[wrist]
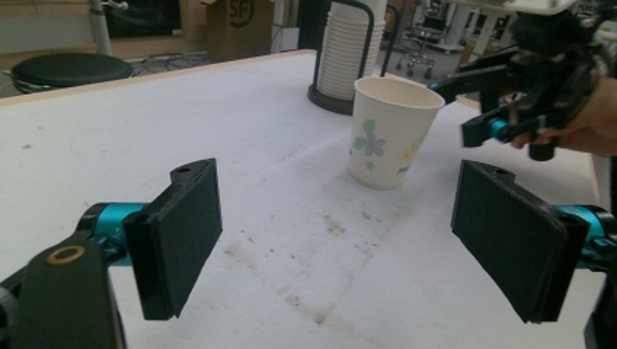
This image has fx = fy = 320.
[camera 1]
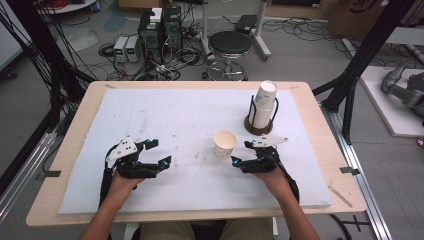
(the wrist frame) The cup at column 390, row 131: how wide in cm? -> Something like 5.9 cm.
